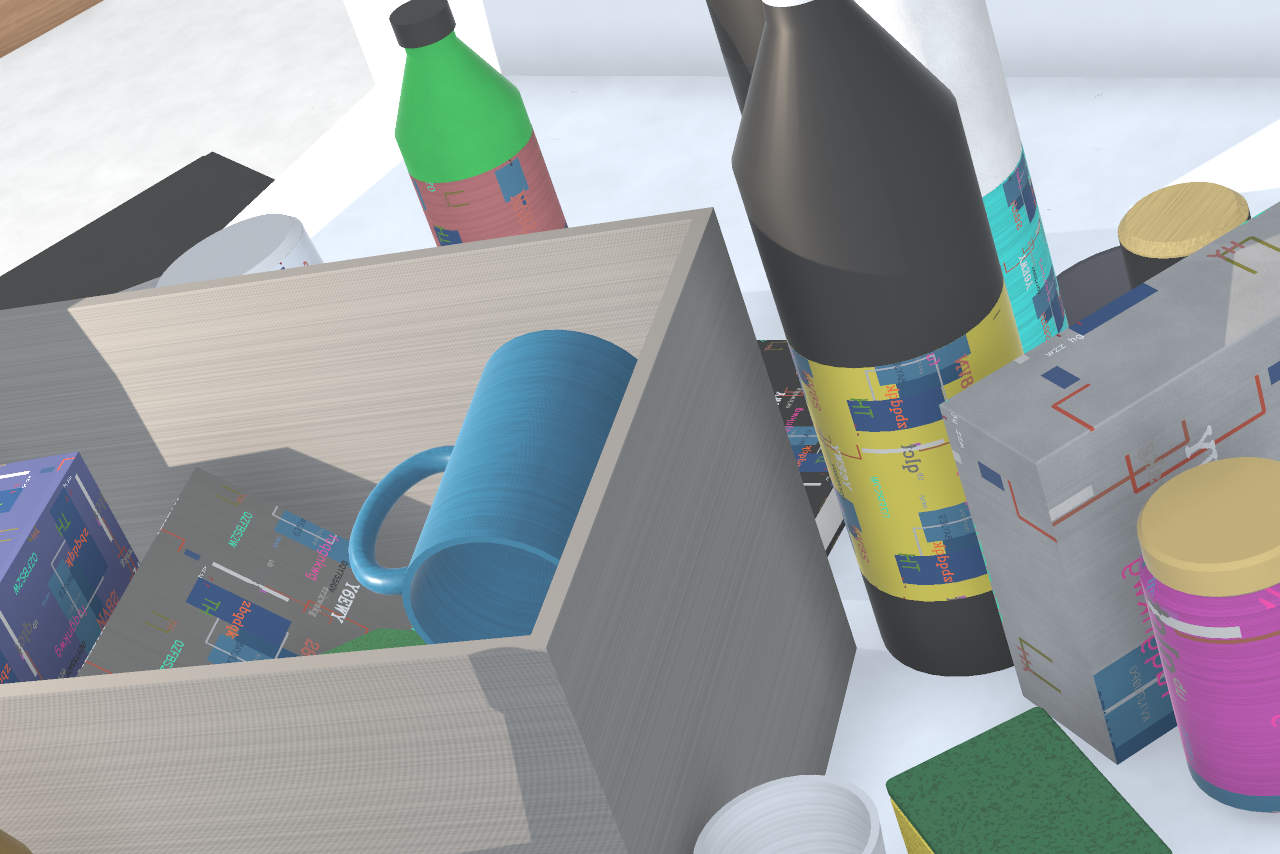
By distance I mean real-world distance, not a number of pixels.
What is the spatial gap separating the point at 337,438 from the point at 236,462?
1.98 inches

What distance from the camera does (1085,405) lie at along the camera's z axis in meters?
1.043

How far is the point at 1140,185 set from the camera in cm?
144.8

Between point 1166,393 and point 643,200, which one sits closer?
point 1166,393

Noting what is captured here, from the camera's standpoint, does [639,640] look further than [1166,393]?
No

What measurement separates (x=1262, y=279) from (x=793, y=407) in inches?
12.03

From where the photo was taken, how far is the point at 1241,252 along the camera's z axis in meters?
1.096

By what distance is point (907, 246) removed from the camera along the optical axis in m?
1.061

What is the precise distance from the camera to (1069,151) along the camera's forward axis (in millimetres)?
1498

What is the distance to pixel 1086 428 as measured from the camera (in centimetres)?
103.1

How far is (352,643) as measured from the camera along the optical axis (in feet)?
3.662

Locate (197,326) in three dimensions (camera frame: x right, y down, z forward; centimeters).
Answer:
(-18.1, -4.1, 117.3)

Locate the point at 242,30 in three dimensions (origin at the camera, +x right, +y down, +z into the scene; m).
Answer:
(-0.541, -0.540, 3.903)

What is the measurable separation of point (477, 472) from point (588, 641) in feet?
0.410

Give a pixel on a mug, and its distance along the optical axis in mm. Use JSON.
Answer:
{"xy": [501, 489], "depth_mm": 1016}

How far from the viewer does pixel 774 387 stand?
1.351m

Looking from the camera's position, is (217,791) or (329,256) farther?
(329,256)

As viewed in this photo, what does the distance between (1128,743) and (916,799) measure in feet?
0.313
